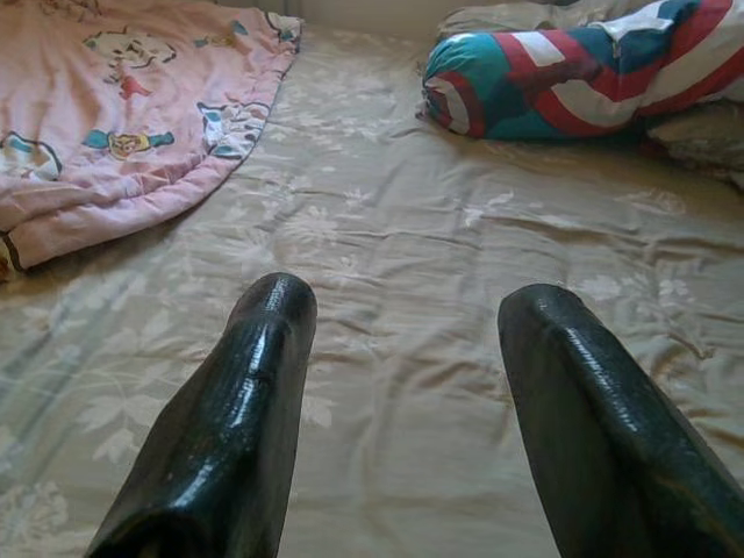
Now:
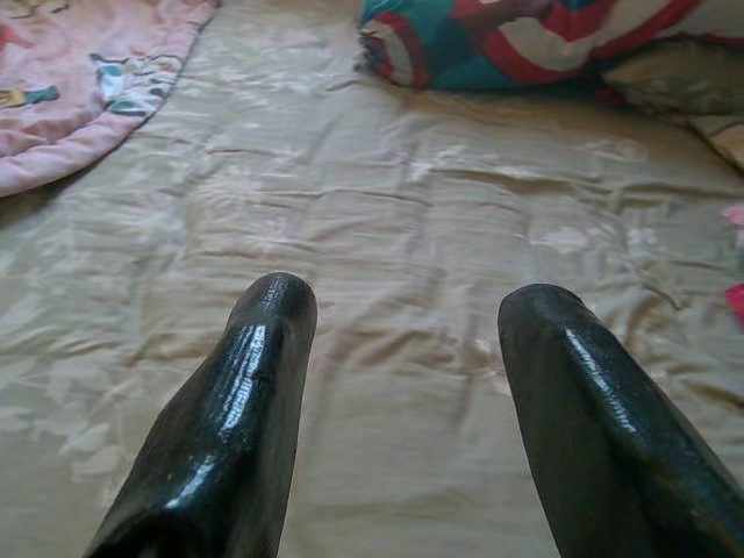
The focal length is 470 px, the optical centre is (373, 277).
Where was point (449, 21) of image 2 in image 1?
[505, 81]
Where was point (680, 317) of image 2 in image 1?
[702, 366]
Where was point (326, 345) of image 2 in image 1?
[390, 368]
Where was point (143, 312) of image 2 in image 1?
hidden
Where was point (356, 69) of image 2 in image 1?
[417, 116]
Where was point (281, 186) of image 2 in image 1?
[353, 227]
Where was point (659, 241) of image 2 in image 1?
[689, 293]
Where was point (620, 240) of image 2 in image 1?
[651, 290]
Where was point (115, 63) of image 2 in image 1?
[215, 109]
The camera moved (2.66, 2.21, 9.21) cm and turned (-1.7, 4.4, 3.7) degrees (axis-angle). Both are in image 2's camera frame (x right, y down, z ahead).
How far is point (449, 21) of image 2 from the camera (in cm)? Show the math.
Same point in image 1: (505, 81)
Lens distortion: small
Corrected for the turn = (505, 81) rotated by (1.7, -4.4, -3.7) degrees = (455, 61)
Parallax in y = 61 - 21 = 40 px
Pixels from centre = 61 - 277 = -216 px
Depth = (focal length × move down - pixels from centre × move ahead) / parallax = (470 × 2.21 - (-216) × 9.21) / 40 = (1038.7 - (-1989.36)) / 40 = 3028.06 / 40 = 75.7 cm
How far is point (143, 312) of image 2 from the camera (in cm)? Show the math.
Same point in image 1: hidden, so can't triangulate
Depth ≈ 39.9 cm
